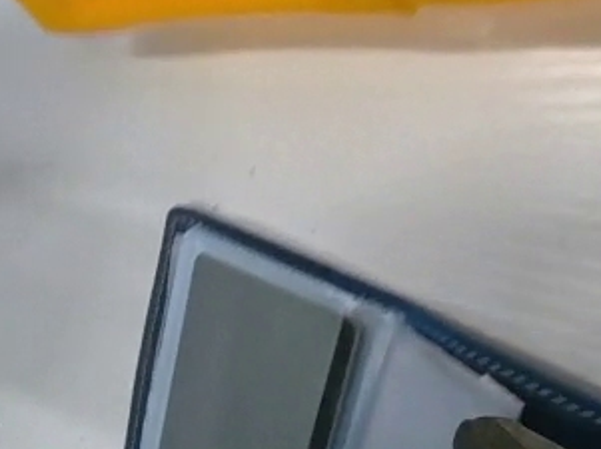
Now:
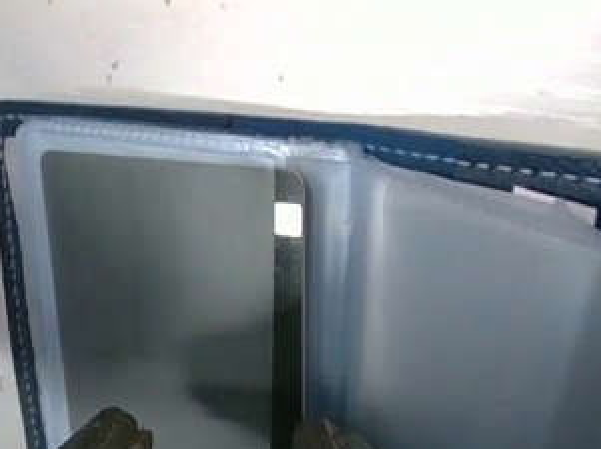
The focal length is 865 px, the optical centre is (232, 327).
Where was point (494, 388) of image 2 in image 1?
out of view
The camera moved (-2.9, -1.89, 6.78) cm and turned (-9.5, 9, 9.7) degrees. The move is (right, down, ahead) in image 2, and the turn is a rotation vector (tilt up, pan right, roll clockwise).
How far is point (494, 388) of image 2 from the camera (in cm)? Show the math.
Match in image 1: out of view, so can't triangulate
Depth by eye ≈ 13.4 cm
